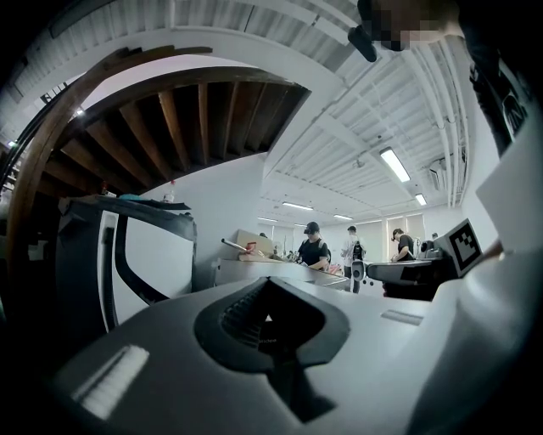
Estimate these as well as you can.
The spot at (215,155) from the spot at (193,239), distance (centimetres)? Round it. 149
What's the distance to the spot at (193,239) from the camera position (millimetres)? 616
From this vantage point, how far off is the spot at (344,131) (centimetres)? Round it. 149
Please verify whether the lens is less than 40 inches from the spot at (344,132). Nope.
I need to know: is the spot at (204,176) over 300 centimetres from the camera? Nope.
